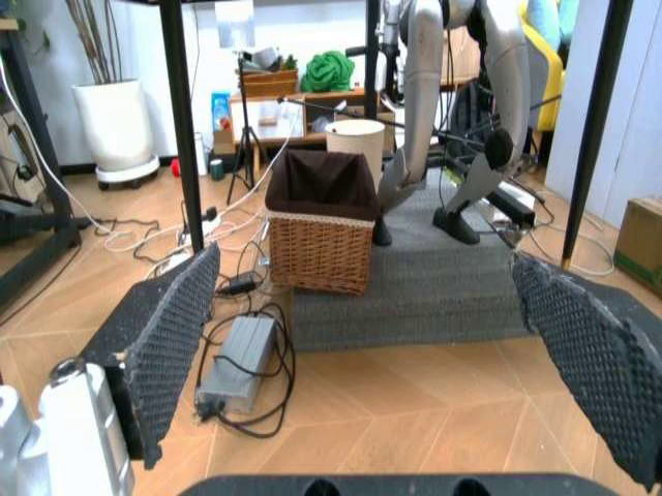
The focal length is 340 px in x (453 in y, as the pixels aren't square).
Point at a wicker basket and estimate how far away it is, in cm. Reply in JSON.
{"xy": [321, 252], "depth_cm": 98.6}
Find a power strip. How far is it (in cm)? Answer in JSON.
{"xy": [229, 388], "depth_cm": 88.6}
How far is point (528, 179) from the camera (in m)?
2.067
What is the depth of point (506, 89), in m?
0.977
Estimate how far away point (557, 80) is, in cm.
192.0
